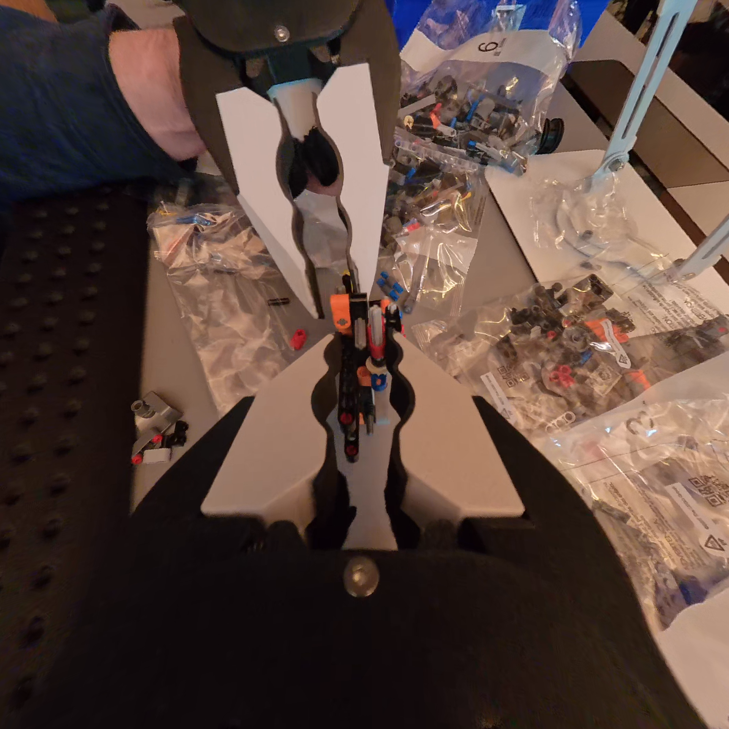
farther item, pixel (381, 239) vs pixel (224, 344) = pixel (381, 239)
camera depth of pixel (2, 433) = 18 centimeters
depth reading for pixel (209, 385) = 20 centimeters
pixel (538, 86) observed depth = 31 centimeters
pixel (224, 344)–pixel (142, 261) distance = 11 centimeters
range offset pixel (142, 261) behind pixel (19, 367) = 5 centimeters
